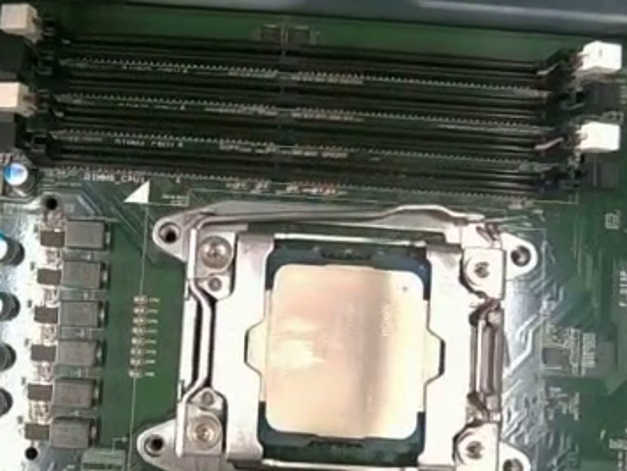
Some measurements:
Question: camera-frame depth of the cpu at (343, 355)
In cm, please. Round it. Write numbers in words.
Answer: Eighteen centimetres.

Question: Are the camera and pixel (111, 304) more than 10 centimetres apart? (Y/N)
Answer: Y.

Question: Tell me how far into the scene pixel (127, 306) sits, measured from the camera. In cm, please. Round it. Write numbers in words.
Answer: Eighteen centimetres.

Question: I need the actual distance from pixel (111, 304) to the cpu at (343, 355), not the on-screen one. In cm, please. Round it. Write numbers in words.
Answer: Six centimetres.

